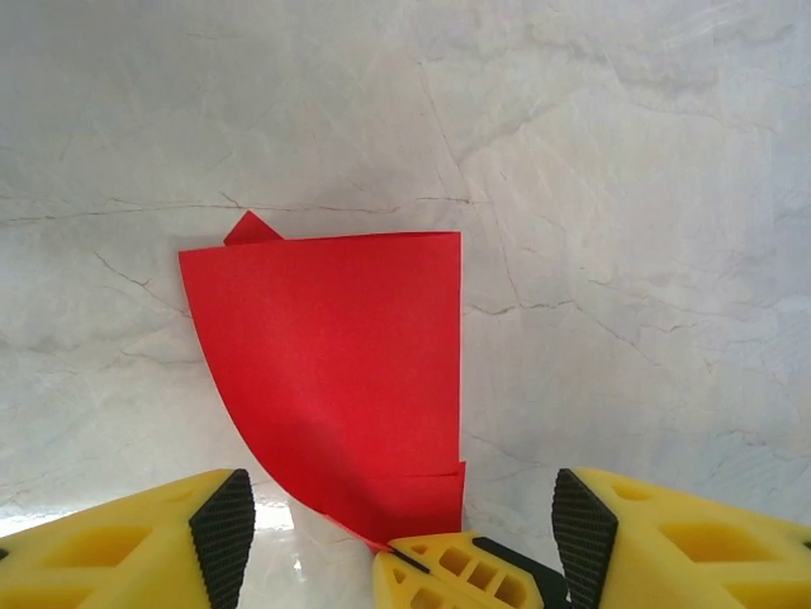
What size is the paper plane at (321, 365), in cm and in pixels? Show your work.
True size ≈ 10.8 cm
Opposite edges: (319, 239), (324, 515)
Size in pixels = sqrt((324 - 319)^2 + (515 - 239)^2) = 276 px
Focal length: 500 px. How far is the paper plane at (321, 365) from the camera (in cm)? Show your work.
Distance = focal length * true size / size in pixels = 500 * 10.8 / 276 = 19.6 cm
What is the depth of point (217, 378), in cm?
17.0
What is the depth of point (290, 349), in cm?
17.9
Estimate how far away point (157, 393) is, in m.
0.16
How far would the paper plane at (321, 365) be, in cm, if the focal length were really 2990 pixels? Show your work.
Distance = focal length * true size / size in pixels = 2990 * 10.8 / 276 = 117.0 cm
